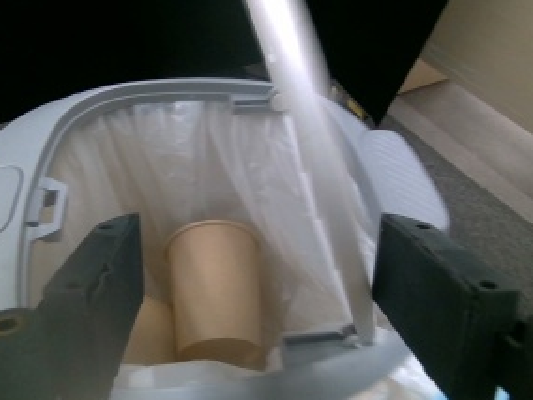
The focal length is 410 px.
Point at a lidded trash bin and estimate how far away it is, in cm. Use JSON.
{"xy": [2, 209], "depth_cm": 17.1}
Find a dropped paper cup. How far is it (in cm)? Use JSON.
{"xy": [216, 282], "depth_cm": 25.8}
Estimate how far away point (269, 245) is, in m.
0.275
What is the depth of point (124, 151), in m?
0.251
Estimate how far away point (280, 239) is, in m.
0.267
